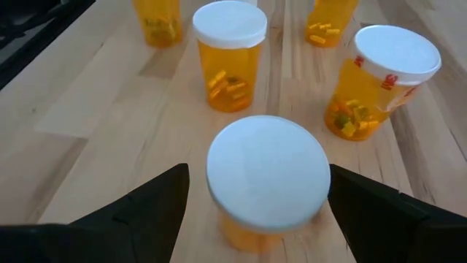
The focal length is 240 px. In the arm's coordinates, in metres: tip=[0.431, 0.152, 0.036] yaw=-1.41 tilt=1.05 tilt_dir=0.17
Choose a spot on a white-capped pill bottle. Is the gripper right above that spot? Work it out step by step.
White-capped pill bottle: at (266, 181)
Spot straight below the gripper: (260, 172)
Gap right in the image ≈ 0.000 m
Gap up in the image ≈ -0.016 m
Image right, in the arm's axes = (cos(yaw), sin(yaw)) = (cos(-1.41), sin(-1.41)) = (0.160, -0.987)
Image up, in the arm's axes = (-sin(yaw), cos(yaw)) = (0.987, 0.160)
Move = gap right · image right + gap up · image up = 0.000 · (0.160, -0.987) + (-0.016) · (0.987, 0.160) = (-0.016, -0.003) m
Goal = tip + move = (0.431, 0.152) + (-0.016, -0.003) = (0.415, 0.149) m
Length of the move = √((-0.016)² + (-0.003)²) = 0.016 m
Lined up (within 0.02 m)? 0.016 < 0.02, so yes
